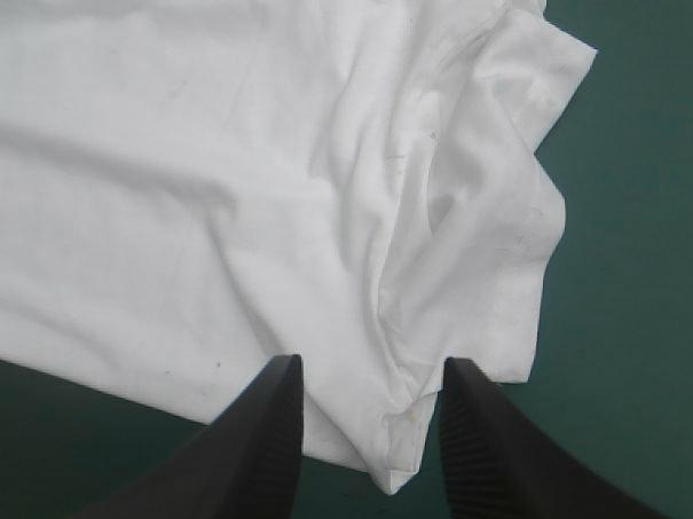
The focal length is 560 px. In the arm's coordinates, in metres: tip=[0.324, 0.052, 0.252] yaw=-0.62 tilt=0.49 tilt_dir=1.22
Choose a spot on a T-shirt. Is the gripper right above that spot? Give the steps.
T-shirt: at (243, 182)
Going straight down, the gripper lands at: (410, 347)
Offset right in the picture ≈ -0.092 m
Offset up in the picture ≈ 0.086 m
Picture right, in the arm's axes = (cos(yaw), sin(yaw)) = (cos(-0.62), sin(-0.62)) = (0.814, -0.581)
Picture up, in the arm's axes = (-sin(yaw), cos(yaw)) = (0.581, 0.814)
Move = offset right * picture right + offset up * picture up = -0.092 * (0.814, -0.581) + 0.086 * (0.581, 0.814) = (-0.025, 0.123) m
Goal = tip + move = (0.324, 0.052) + (-0.025, 0.123) = (0.299, 0.175) m
Length of the move = sqrt((-0.025)^2 + 0.123^2) = 0.126 m
Lined up (within 0.02 m)? 0.126 >= 0.02, so no
